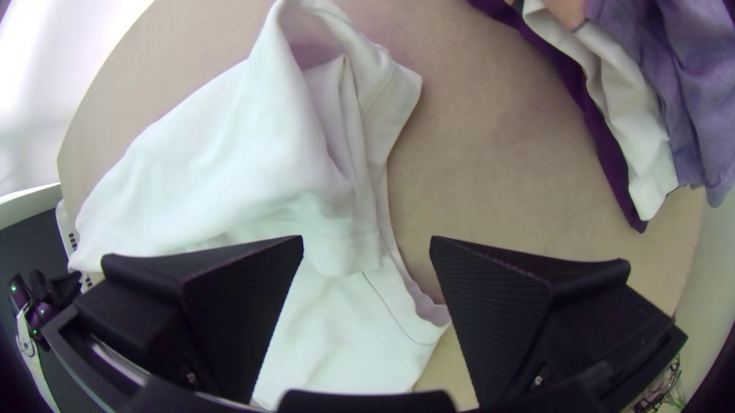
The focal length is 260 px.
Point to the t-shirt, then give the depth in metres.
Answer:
(207,167), 0.146 metres

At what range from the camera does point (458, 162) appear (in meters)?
0.15

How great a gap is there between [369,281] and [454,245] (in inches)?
3.99

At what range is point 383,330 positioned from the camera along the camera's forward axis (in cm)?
18.1

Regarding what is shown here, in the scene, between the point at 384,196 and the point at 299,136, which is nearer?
the point at 299,136

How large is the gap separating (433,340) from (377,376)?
6.6 cm

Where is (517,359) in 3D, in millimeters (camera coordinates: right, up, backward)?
(39, -48, -48)

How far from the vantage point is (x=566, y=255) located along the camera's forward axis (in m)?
0.15

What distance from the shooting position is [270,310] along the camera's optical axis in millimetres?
82

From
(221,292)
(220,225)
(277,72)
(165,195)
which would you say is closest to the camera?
(221,292)

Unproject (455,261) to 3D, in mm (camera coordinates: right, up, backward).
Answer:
(32, -32, -91)

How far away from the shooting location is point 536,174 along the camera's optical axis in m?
0.15

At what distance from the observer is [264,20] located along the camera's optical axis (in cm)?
15.7

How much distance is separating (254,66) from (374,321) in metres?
0.19

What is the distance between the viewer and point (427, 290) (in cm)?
17.5

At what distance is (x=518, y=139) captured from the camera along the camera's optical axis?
0.476ft

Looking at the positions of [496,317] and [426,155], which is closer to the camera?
[496,317]

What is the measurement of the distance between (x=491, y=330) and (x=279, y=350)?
23.2cm
